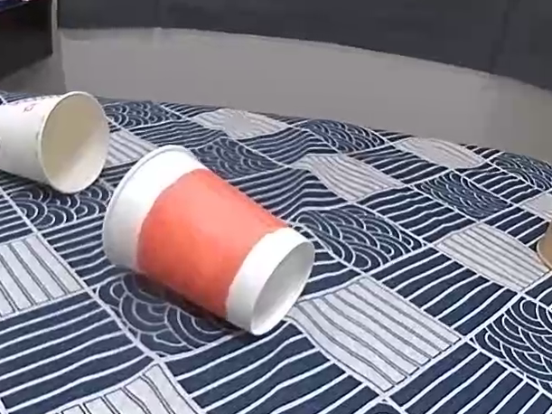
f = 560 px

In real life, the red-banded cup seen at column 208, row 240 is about 109 mm long.
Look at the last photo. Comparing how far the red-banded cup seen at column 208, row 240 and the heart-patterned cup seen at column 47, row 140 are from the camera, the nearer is the red-banded cup.
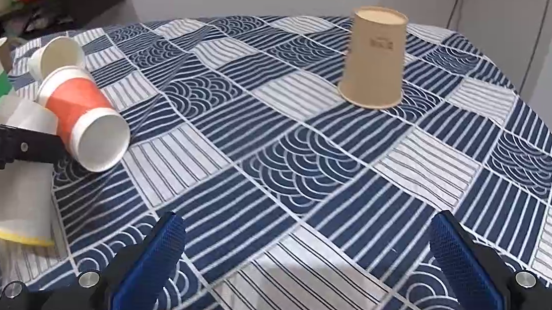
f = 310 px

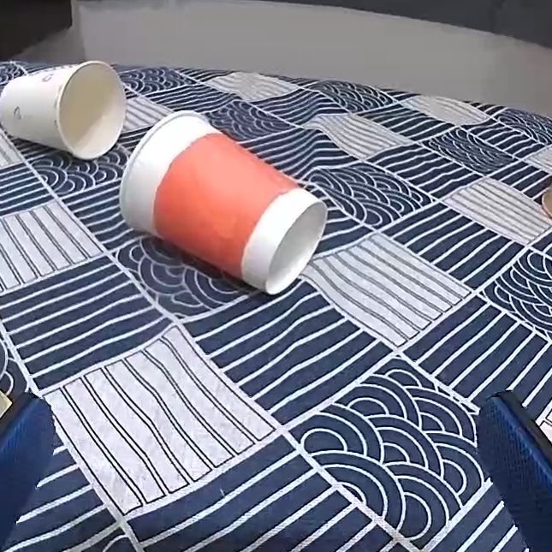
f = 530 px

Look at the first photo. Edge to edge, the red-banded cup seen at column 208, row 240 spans 62 mm.
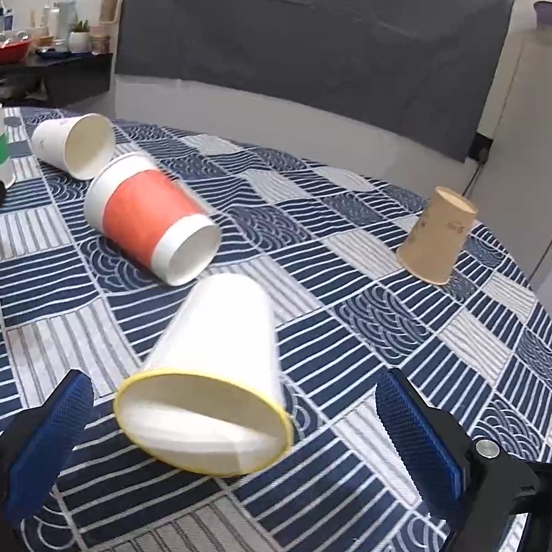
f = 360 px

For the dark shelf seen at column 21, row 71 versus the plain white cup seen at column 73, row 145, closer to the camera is the plain white cup.
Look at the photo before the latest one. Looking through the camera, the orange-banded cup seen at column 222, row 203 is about 249 mm away.
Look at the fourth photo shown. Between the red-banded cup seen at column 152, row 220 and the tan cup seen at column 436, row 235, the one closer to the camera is the red-banded cup.
